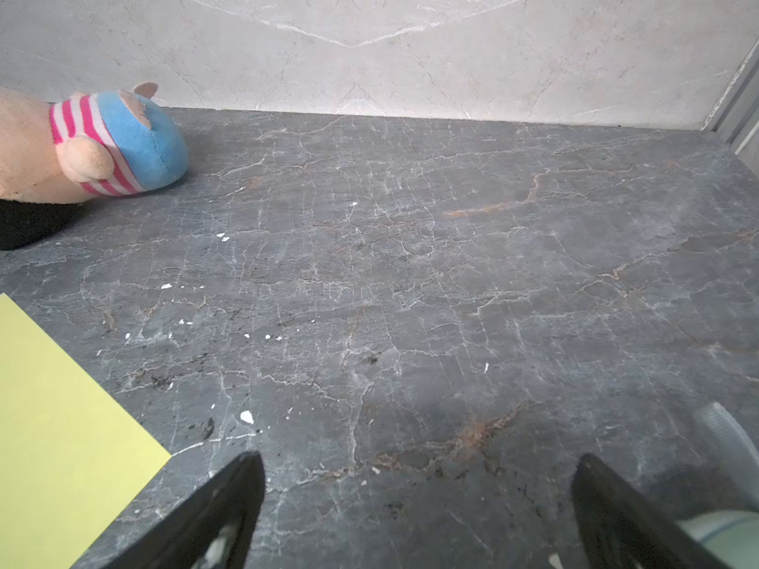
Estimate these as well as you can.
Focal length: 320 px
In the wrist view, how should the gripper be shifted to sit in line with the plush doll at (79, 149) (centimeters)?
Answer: 24.4 to the left, then 6.7 up
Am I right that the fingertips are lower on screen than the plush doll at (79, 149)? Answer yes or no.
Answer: yes
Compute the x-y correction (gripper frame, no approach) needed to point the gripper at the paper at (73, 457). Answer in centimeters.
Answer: 17.3 to the left, then 5.7 down
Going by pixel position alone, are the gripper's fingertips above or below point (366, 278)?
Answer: below
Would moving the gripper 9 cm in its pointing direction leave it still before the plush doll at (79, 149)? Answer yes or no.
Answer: yes
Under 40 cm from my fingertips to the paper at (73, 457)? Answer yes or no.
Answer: yes
